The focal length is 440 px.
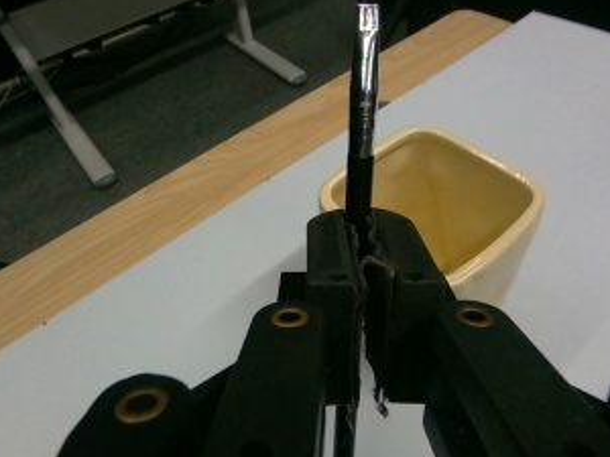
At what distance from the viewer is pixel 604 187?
334 millimetres

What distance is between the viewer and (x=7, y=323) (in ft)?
1.12

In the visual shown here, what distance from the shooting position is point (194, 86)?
1660 millimetres

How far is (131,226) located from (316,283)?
351 millimetres

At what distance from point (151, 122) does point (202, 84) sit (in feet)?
0.84

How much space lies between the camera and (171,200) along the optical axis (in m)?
0.41

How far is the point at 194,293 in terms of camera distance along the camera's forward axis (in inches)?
12.39

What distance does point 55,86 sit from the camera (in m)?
1.75

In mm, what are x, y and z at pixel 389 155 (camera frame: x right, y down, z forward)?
(45, -39, 234)

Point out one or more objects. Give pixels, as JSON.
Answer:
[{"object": "thin black stick", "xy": [362, 102]}]

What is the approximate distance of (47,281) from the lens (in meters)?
0.36

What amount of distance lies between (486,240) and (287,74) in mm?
1450

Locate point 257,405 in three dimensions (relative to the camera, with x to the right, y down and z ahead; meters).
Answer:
(-0.006, 0.022, 0.055)

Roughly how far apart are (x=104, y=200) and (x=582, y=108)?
1274 millimetres

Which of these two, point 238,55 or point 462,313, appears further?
point 238,55

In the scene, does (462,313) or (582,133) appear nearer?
(462,313)

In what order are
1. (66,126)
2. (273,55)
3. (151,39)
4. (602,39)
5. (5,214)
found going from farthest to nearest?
(151,39) > (273,55) > (66,126) > (5,214) > (602,39)

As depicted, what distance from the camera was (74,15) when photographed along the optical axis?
1.41 m
